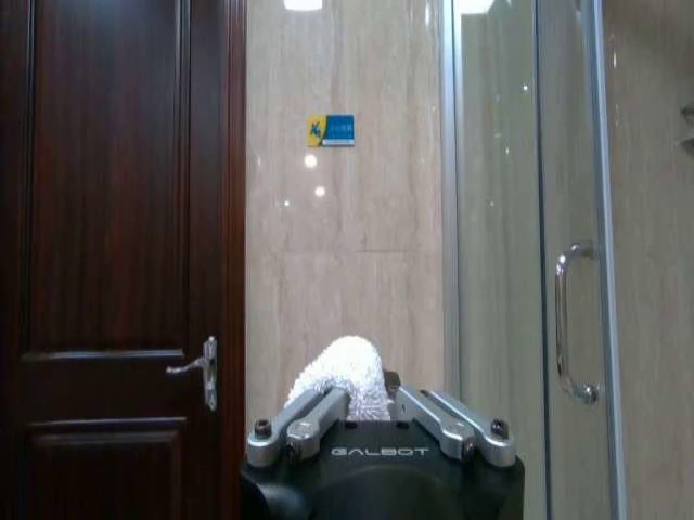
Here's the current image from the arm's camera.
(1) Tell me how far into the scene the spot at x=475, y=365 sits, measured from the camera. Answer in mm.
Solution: about 832 millimetres
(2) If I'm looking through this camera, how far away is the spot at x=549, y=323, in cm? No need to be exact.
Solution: about 51 centimetres
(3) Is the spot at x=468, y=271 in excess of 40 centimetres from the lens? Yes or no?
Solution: yes
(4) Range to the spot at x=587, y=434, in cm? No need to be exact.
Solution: about 46 centimetres
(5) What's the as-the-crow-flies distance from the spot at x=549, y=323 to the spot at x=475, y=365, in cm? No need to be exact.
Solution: about 34 centimetres
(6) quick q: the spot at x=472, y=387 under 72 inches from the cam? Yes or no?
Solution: yes
